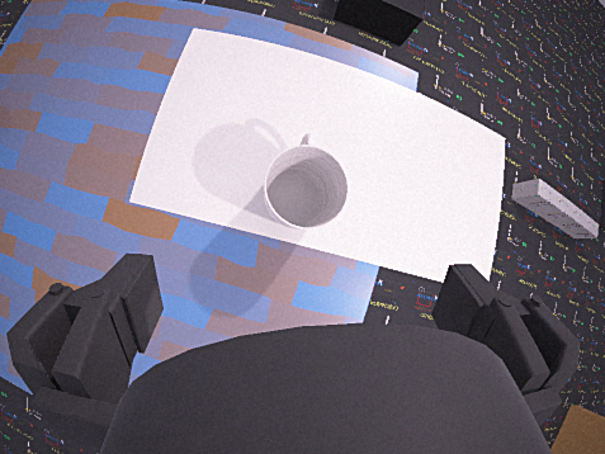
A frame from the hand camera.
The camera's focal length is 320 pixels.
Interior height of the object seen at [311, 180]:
10.1 centimetres
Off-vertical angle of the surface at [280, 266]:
90 deg
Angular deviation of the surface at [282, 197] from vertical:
90 deg
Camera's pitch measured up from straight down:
11 deg
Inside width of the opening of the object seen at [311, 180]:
9.3 centimetres
